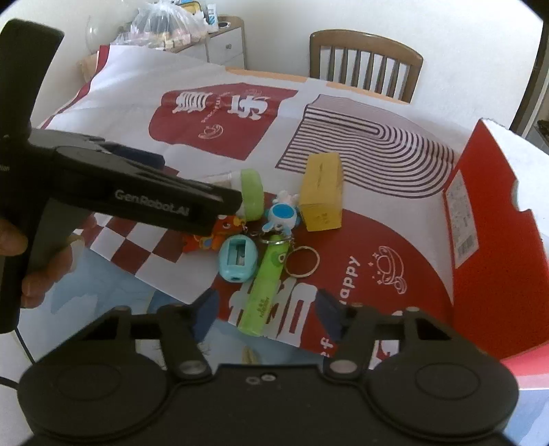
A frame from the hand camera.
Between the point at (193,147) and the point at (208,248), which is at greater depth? The point at (193,147)
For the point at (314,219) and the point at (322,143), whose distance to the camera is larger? The point at (322,143)
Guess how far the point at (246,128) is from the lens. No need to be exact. Approximately 32 centimetres
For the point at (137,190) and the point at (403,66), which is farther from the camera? The point at (403,66)
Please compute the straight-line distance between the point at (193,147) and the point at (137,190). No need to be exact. Approximately 22 centimetres
